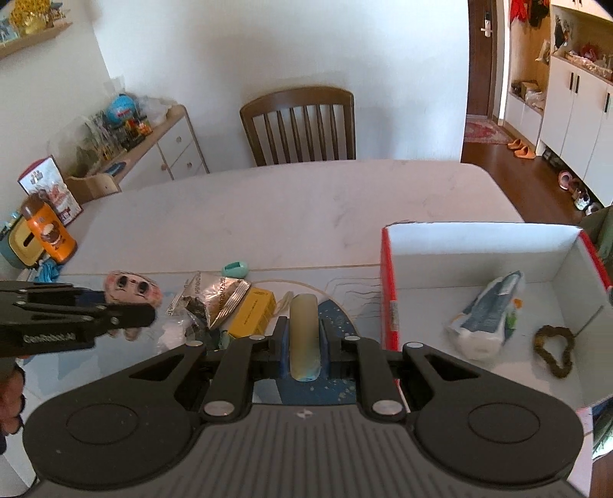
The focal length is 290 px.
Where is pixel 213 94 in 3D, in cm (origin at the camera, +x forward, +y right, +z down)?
(108.9, -40.0, -72.6)

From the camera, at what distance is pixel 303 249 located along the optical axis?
1.440 feet

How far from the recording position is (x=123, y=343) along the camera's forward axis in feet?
1.200

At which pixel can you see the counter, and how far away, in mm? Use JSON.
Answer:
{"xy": [306, 199], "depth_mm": 522}

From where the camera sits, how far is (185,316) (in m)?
0.353

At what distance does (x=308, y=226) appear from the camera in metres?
0.470

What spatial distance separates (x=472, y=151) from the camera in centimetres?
194.1

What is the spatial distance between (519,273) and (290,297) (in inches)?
11.55

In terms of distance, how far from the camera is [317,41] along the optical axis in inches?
35.80

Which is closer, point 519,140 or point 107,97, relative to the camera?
point 107,97

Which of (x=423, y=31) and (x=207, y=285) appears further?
(x=423, y=31)

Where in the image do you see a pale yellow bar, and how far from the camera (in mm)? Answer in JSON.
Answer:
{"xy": [303, 337], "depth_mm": 127}

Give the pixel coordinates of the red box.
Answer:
(387, 283)

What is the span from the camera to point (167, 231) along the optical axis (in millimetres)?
534

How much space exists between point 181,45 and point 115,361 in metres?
1.227

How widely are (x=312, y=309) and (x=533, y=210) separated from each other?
2011mm

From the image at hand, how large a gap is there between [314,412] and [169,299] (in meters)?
0.417

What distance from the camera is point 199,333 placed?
0.330 meters

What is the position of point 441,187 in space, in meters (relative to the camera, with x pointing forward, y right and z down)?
(0.491, 0.261, -0.132)

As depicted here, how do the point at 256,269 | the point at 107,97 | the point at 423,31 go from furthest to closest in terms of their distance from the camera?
the point at 107,97 → the point at 423,31 → the point at 256,269
